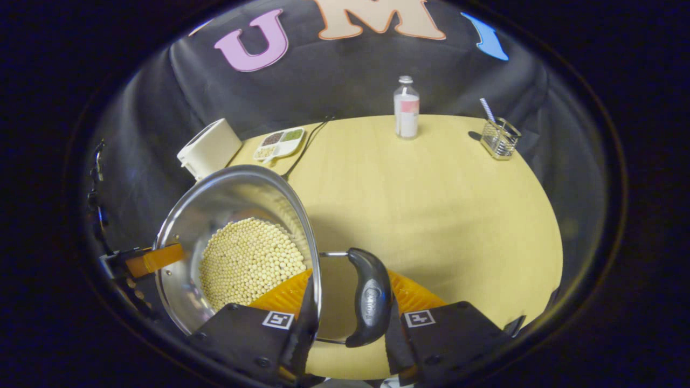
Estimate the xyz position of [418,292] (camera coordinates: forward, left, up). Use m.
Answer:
(0.088, -0.046, -0.067)

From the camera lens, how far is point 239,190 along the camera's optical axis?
0.571 ft

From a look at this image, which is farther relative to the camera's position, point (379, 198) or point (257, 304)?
point (379, 198)

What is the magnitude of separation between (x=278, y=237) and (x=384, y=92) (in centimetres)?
53.6

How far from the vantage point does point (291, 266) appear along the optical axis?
15.6 centimetres

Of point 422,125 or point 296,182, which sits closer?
point 296,182

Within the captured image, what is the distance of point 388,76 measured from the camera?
381 millimetres

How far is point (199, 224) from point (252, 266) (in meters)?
0.114

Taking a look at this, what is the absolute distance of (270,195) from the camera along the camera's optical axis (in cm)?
16.2

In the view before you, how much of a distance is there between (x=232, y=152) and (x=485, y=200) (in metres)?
0.722

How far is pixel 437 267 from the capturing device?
0.701 ft

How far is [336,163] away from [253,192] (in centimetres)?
25.0

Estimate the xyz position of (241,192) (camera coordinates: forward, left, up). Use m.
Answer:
(0.175, 0.122, 0.010)

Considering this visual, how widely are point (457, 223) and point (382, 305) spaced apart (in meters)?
0.245

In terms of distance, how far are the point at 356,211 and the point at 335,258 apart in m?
0.101

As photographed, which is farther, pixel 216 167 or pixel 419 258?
pixel 216 167

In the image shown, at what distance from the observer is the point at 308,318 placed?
0.218 feet

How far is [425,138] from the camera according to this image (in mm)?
400

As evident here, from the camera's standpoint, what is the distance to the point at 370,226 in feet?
0.924

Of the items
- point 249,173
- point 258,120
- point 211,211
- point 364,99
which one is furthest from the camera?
point 258,120

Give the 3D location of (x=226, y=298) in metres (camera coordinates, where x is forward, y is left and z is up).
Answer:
(0.133, 0.143, -0.134)

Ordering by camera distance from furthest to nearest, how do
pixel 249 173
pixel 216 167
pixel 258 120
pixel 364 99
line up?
1. pixel 258 120
2. pixel 364 99
3. pixel 216 167
4. pixel 249 173

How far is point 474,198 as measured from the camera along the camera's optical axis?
270 mm
